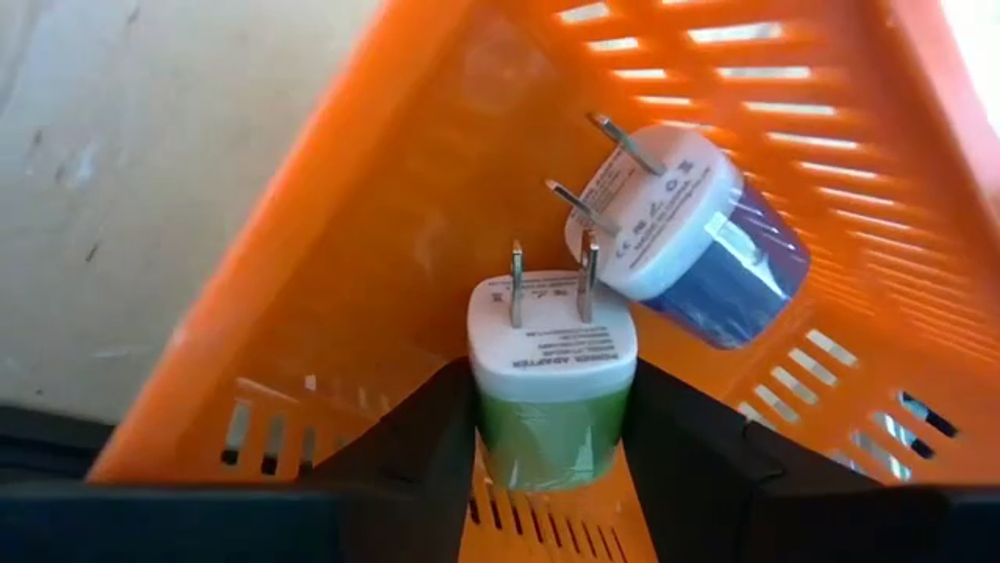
the green charger at (550,393) width (real):
26 millimetres
the green charger at (550,393) real-world length:
40 millimetres
estimated depth of the orange tray at (408,235):
96 millimetres
